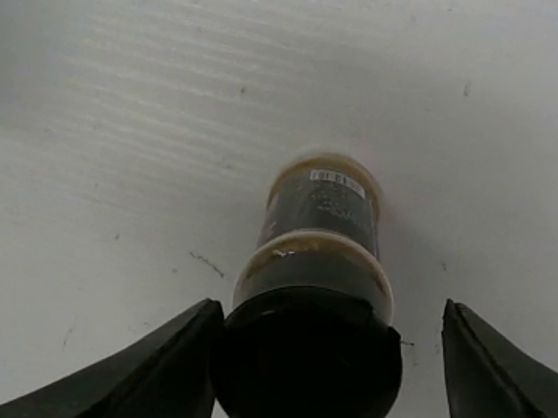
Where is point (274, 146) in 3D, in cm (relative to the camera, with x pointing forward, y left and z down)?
(21.5, 0.1, -2.1)

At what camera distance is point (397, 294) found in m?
0.23

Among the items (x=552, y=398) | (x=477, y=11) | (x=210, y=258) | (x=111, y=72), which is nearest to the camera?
(x=552, y=398)

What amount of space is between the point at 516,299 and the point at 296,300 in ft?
0.46

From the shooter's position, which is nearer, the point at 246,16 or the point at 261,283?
the point at 261,283

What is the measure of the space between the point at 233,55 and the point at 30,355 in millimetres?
148

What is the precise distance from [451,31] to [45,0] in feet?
0.42

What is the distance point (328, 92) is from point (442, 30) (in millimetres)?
42

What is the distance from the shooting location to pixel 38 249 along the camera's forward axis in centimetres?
23.9

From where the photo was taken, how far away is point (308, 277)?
0.420 feet

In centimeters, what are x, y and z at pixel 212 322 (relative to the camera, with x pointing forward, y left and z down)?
(13.5, 1.4, 2.5)

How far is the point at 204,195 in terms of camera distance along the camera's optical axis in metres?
0.22

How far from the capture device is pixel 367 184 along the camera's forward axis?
8.33 inches

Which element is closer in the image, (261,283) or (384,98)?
(261,283)

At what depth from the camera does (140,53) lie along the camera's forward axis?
20.8 cm

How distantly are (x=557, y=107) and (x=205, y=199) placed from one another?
0.415 feet

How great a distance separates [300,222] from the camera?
0.516 ft

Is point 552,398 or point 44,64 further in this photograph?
point 44,64

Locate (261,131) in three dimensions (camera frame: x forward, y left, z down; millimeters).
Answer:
(213, 5, -26)

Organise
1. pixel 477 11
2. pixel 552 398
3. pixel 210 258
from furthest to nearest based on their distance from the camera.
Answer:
1. pixel 210 258
2. pixel 477 11
3. pixel 552 398

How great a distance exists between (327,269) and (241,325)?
0.075 ft

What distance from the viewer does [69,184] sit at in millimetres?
228

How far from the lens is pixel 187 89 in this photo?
211mm
